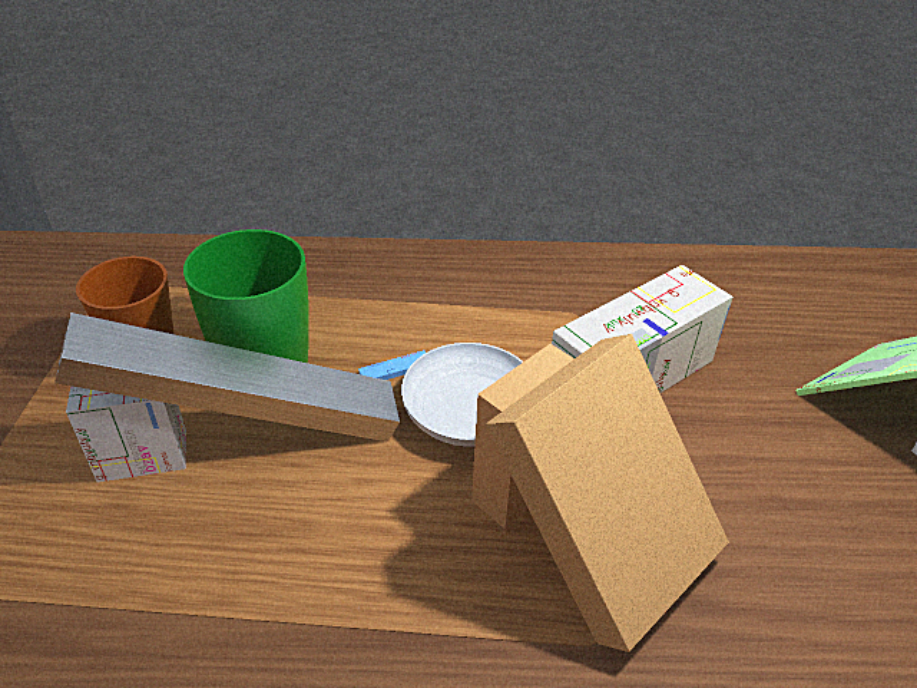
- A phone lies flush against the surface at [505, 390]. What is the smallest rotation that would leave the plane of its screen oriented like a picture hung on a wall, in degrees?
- approx. 90°
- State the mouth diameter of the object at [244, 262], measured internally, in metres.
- approx. 0.093 meters
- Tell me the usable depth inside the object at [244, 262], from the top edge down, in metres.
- approx. 0.110 meters
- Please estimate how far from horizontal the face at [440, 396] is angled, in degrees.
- approx. 0°
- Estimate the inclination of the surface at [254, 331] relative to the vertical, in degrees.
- approx. 3°
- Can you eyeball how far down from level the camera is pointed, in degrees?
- approx. 42°
